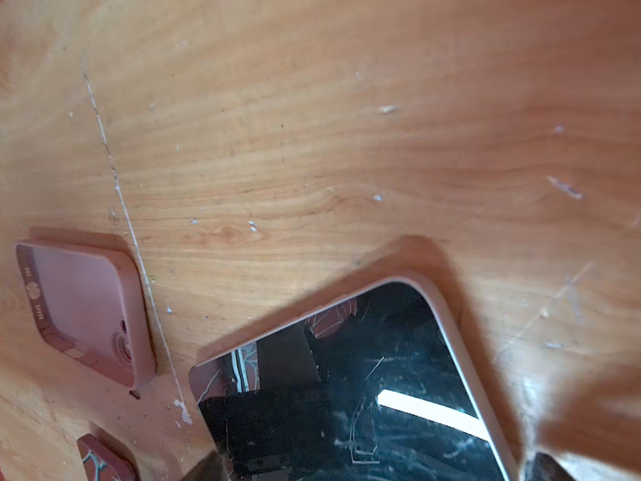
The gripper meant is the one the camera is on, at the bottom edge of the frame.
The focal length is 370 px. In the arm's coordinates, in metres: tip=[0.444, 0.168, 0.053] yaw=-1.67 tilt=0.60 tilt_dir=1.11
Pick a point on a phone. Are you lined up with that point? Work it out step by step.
Phone: at (362, 412)
Going straight down, the gripper lands at: (412, 420)
Gap right in the picture ≈ -0.019 m
Gap up in the picture ≈ -0.005 m (measured parallel to the ground, though from here the point appears above the landing spot)
Picture right, in the arm's axes = (cos(yaw), sin(yaw)) = (cos(-1.67), sin(-1.67)) = (-0.099, -0.995)
Picture up, in the arm's axes = (-sin(yaw), cos(yaw)) = (0.995, -0.099)
Move = gap right × picture right + gap up × picture up = -0.019 × (-0.099, -0.995) + (-0.005) × (0.995, -0.099) = (-0.003, 0.019) m
Goal = tip + move = (0.444, 0.168) + (-0.003, 0.019) = (0.441, 0.187) m
Length of the move = √((-0.003)² + 0.019²) = 0.019 m
Lined up (within 0.02 m)? 0.019 < 0.02, so yes
